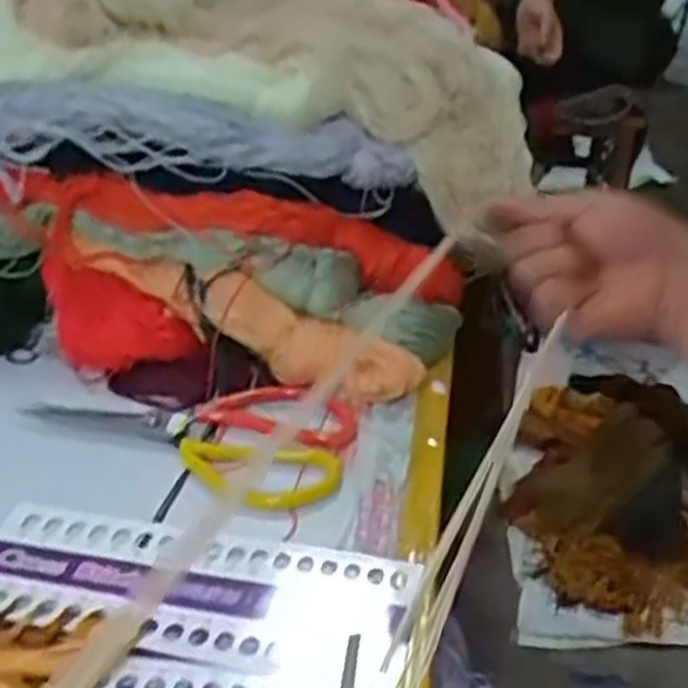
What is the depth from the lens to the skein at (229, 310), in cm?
62.8
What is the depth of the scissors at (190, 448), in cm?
56.7
